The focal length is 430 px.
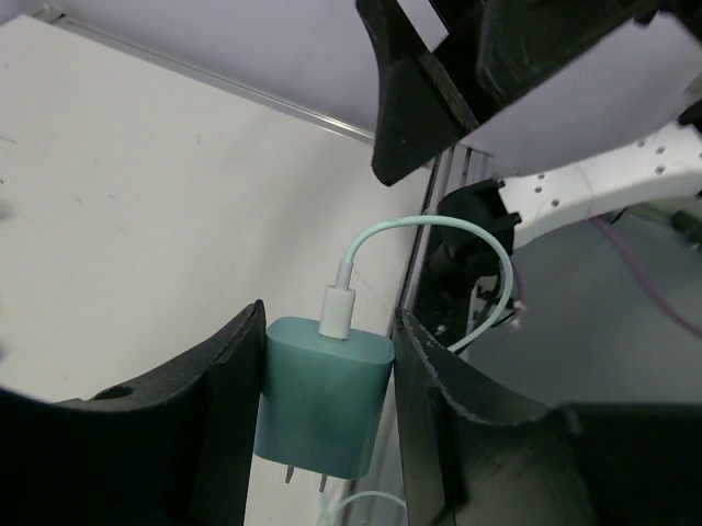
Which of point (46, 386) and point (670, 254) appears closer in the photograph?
point (46, 386)

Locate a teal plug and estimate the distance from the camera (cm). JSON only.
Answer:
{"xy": [325, 398], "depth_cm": 13.2}

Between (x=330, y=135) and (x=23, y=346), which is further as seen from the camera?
(x=330, y=135)

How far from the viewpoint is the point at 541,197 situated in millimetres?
431

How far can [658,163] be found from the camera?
1.330 feet

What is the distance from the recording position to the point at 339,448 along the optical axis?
0.441 feet

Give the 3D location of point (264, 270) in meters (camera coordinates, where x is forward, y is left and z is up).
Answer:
(0.516, 0.101, -0.005)

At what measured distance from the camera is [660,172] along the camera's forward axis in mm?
408

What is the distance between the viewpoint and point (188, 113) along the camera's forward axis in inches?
25.08

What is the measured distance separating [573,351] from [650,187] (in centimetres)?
23.4

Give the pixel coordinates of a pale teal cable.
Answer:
(507,273)

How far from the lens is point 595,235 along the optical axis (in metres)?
0.69

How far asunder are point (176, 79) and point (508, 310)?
60.8 centimetres

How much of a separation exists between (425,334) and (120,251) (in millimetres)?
467

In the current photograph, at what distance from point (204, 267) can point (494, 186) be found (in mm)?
336

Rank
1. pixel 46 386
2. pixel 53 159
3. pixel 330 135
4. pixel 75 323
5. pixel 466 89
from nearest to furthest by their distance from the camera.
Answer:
pixel 466 89 → pixel 46 386 → pixel 75 323 → pixel 53 159 → pixel 330 135

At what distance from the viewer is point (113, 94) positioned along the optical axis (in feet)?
2.04

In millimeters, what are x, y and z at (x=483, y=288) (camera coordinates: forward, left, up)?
(551, -172, -29)

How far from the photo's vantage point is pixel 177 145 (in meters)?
0.60
